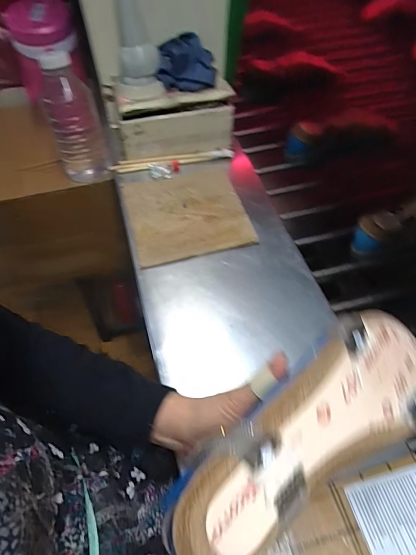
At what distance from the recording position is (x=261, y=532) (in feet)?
0.68

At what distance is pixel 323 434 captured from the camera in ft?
0.76

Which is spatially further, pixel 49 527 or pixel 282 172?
pixel 282 172

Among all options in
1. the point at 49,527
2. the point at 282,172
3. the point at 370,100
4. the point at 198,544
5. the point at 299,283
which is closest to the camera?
the point at 198,544

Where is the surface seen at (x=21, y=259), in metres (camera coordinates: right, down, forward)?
(-0.447, -0.044, 0.876)

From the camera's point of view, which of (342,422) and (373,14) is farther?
(373,14)

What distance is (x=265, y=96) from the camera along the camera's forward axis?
87.5 cm

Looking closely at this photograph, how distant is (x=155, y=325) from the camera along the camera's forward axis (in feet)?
1.52

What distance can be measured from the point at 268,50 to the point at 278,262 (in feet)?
2.43

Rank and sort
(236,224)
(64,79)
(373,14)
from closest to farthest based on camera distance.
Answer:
(236,224) < (64,79) < (373,14)

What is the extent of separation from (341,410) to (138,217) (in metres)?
0.42

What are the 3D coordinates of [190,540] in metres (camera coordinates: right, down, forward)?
(-0.009, 0.139, 0.192)

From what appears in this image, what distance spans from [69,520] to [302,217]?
550 millimetres

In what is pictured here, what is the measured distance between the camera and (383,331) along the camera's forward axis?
28.4 centimetres

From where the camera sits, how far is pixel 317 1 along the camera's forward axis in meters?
0.90

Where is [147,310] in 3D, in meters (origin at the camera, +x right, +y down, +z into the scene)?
(-0.078, 0.043, 0.474)

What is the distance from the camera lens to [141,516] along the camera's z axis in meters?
0.38

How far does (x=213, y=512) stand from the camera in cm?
19.6

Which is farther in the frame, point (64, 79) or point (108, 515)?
point (64, 79)

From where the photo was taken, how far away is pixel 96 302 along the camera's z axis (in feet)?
4.15

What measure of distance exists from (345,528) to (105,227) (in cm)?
71.2

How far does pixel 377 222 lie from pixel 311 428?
0.43 meters

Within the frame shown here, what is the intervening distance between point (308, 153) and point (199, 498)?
66.5cm
